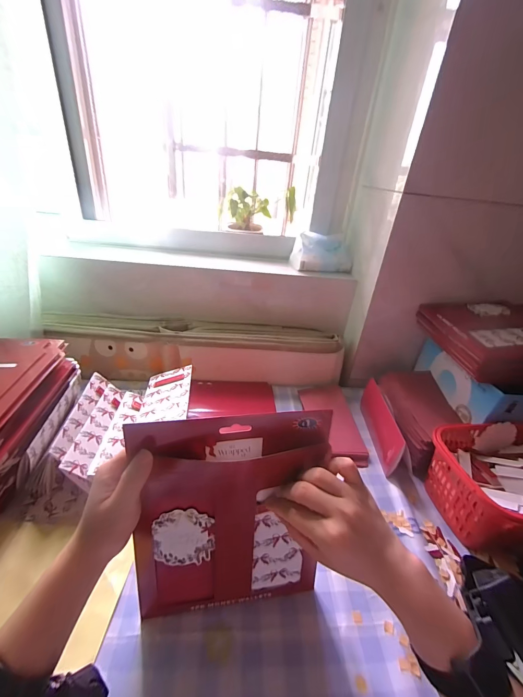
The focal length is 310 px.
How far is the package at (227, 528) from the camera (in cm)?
31.6
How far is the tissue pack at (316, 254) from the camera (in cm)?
72.9
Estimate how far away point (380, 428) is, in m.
0.56
